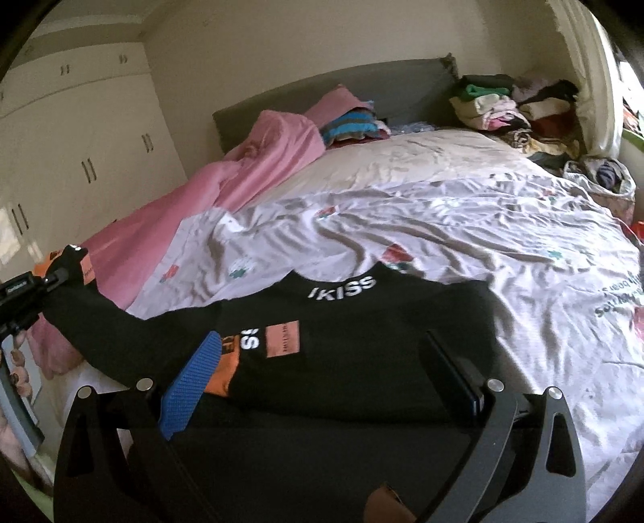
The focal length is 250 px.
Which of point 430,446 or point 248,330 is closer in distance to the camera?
point 430,446

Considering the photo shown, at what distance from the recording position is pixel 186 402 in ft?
0.23

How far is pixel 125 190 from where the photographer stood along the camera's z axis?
1.71m

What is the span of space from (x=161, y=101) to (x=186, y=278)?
2.79 metres

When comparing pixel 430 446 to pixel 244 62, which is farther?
pixel 244 62

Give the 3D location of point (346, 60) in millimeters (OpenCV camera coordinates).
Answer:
(227, -1714, 1545)

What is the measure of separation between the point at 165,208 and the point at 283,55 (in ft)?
6.19

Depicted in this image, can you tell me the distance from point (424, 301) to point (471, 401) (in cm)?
22.4

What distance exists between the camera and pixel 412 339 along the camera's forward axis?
9.44 inches

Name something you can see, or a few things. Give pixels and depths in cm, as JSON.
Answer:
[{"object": "white sheet", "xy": [483, 225], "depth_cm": 38.3}, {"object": "black sweater", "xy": [362, 342], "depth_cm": 25.7}, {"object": "pink duvet", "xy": [242, 177], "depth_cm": 94.7}, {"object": "grey headboard", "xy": [362, 93], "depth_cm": 154.3}]

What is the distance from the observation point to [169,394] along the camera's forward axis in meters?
0.06

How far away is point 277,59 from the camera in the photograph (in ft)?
5.30

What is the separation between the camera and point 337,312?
11.95 inches

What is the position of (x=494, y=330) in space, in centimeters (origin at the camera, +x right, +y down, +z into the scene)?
(18.7, 7.1, 20.9)

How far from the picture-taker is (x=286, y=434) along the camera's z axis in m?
0.19

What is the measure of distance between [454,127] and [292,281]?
174.0cm

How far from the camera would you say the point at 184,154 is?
2308mm

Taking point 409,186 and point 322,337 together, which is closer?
point 322,337
